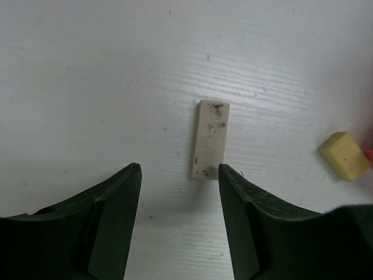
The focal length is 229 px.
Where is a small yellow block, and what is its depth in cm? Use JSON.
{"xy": [344, 163], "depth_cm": 16.7}
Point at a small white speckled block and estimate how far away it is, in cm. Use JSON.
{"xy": [210, 138], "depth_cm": 15.4}
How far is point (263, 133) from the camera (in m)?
0.171
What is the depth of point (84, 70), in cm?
15.5
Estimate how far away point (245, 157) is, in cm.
16.9
